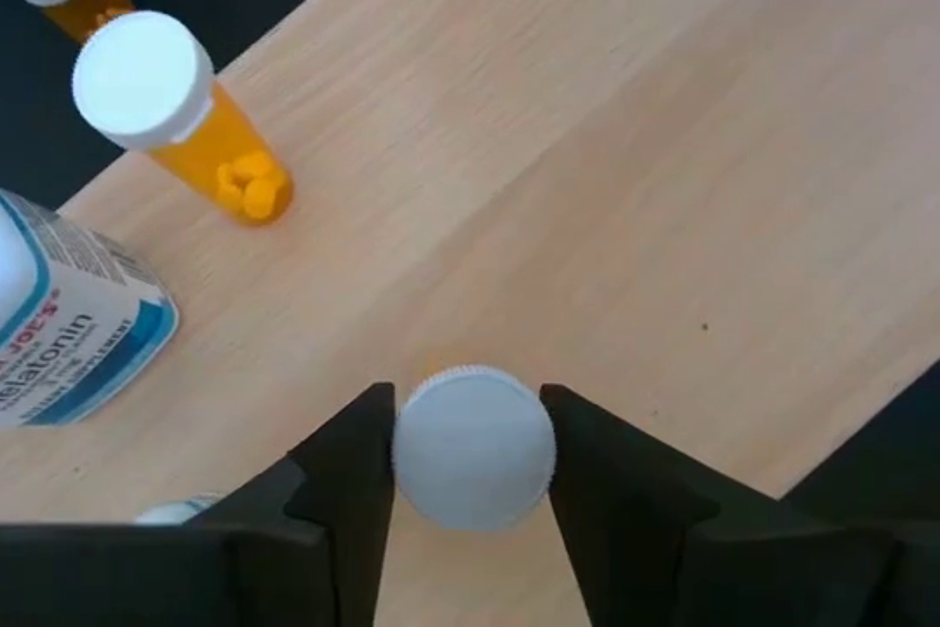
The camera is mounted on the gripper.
Prompt: Grasp planning: width of the white-capped bottle at <470, 446> (centimetres)?
Response: 2.6 cm.

Prompt: Which is at a greater distance from the camera, the amber bottle at <190, 122> or the white-capped bottle at <470, 446>?
Response: The amber bottle.

Prompt: From the white-capped bottle at <470, 446>, how far is the amber bottle at <190, 122> (centimetres)?
Response: 8.2 cm.

